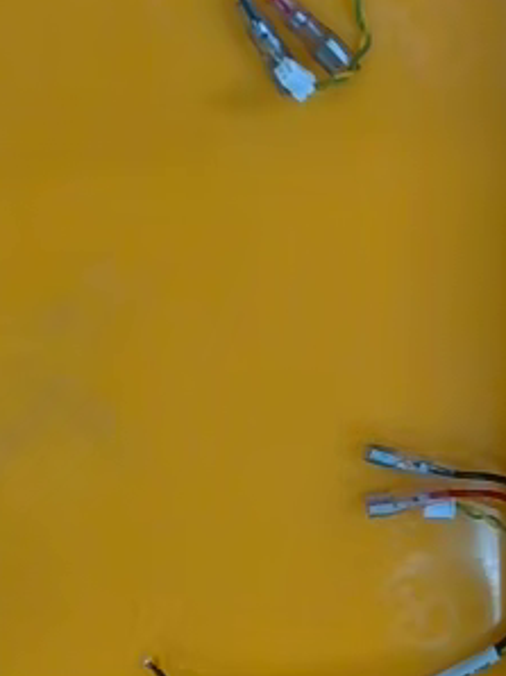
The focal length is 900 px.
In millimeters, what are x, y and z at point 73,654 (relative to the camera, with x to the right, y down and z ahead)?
(-50, 89, 245)

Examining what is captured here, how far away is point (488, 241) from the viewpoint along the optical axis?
0.224m

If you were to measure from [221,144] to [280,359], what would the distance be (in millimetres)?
55

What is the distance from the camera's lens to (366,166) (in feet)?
0.701

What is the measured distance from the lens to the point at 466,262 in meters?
0.224

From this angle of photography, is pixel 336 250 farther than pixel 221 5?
Yes

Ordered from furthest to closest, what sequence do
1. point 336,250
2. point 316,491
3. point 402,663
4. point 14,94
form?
point 402,663
point 316,491
point 336,250
point 14,94

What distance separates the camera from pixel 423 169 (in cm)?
21.6

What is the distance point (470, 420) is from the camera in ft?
0.784

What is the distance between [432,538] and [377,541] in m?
0.015

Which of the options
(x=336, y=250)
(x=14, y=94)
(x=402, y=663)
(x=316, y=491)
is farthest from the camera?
(x=402, y=663)

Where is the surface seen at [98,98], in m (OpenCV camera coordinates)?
(-0.034, -0.053, 0.200)

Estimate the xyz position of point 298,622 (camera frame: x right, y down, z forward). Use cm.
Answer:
(1.3, 8.1, 25.2)

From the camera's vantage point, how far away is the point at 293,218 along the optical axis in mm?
215

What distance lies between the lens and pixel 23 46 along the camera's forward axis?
195mm

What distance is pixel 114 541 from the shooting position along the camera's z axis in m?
0.236

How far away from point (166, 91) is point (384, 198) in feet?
0.187

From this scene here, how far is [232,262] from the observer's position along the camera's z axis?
0.216 meters

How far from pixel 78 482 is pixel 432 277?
0.339 ft

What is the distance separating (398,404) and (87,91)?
10.9cm

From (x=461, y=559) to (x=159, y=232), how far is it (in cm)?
12.6

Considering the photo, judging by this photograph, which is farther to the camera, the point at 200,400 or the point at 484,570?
the point at 484,570

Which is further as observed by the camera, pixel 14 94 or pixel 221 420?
pixel 221 420
